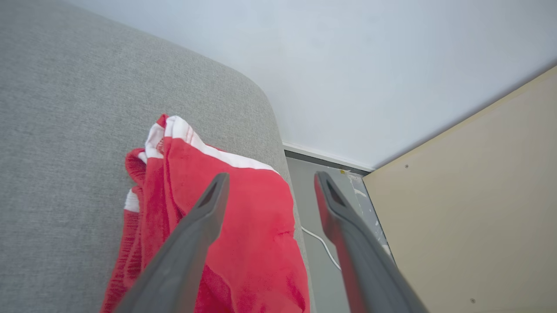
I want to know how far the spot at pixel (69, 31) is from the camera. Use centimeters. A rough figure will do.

20

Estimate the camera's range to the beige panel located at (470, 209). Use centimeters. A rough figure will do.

65

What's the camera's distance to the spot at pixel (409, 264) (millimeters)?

781

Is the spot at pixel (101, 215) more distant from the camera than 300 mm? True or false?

false

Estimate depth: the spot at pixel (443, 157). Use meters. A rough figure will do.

0.74

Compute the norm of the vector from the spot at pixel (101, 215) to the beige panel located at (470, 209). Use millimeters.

889

